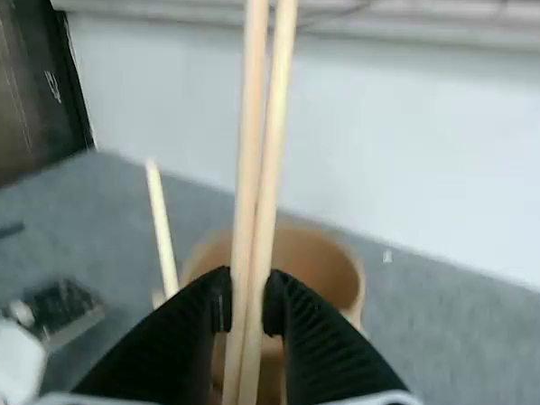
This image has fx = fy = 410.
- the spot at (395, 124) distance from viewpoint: 41.3 cm
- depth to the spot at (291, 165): 50.7 cm
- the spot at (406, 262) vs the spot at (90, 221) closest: the spot at (406, 262)
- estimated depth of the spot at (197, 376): 8.8 cm
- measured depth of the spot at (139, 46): 55.2 cm
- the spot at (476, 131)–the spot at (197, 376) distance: 36.8 cm
